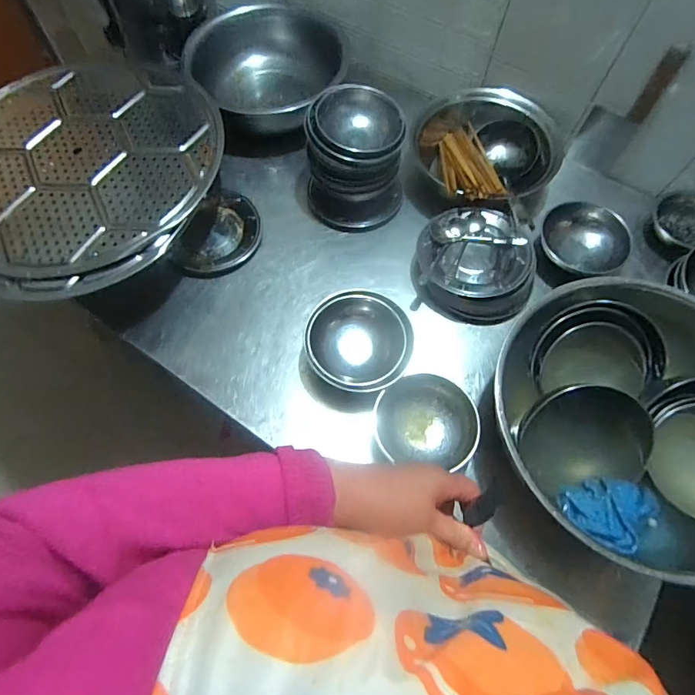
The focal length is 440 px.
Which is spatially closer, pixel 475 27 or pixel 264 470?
pixel 264 470

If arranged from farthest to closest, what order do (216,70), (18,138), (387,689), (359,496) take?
1. (216,70)
2. (18,138)
3. (359,496)
4. (387,689)

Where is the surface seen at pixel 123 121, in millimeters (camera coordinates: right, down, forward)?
(-411, -413, 769)

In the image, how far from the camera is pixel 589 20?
707 millimetres

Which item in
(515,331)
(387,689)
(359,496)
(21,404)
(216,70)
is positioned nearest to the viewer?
(387,689)

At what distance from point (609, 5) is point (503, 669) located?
885mm

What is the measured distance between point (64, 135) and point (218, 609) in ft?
2.82

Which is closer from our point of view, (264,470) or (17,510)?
(17,510)

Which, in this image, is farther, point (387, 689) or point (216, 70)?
point (216, 70)

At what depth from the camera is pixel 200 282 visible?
30.61 inches

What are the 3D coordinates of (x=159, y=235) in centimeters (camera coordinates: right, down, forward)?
(-30.0, -17.9, 68.0)

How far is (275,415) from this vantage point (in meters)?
0.71

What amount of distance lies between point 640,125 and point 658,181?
0.365ft

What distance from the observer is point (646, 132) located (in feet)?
2.62

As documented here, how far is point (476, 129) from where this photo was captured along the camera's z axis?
87.9 cm

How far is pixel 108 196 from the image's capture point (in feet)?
2.31

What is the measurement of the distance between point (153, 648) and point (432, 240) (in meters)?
0.69

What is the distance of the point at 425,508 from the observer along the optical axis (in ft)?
1.23

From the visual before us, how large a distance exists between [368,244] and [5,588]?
0.72 metres

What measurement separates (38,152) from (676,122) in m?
1.10

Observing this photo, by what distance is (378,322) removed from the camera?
69.0cm

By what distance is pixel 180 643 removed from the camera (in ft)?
0.58

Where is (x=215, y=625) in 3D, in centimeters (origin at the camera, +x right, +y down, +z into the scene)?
(-5.5, 11.4, 18.7)
